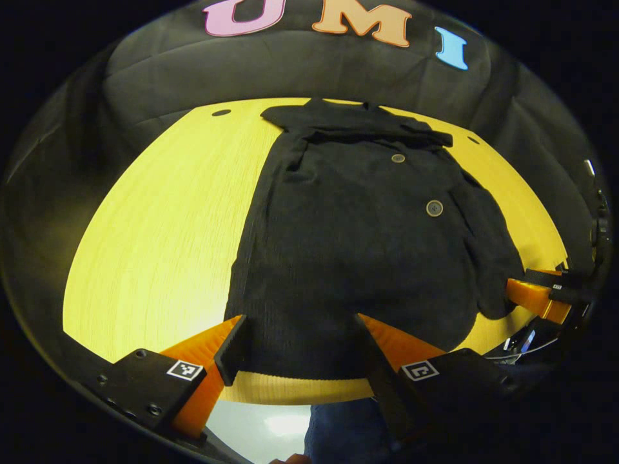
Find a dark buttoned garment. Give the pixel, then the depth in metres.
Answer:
(354, 244), 0.175 metres

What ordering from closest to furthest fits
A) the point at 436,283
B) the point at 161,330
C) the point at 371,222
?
the point at 161,330, the point at 436,283, the point at 371,222

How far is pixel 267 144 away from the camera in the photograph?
28.8 cm

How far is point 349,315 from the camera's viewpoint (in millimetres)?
139

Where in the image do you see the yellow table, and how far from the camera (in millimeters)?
(162, 225), 182 millimeters

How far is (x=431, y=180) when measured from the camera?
23.7 centimetres

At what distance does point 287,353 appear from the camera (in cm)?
11.9

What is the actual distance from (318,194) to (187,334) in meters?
0.192

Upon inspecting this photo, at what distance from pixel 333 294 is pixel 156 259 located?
169 millimetres

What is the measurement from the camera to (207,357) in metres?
0.076

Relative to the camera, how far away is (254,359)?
0.378 ft

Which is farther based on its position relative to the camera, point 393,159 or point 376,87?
point 376,87

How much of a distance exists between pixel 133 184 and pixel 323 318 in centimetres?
33.9

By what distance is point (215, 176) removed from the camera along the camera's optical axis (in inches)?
9.23

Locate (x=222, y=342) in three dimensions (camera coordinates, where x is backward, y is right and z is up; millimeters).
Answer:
(-92, -49, -71)

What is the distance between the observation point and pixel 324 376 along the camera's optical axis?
0.361 feet

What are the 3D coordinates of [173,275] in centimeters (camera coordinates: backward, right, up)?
(-14.9, -12.1, -4.4)

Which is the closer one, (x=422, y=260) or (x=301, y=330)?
(x=301, y=330)

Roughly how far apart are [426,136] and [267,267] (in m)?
0.367
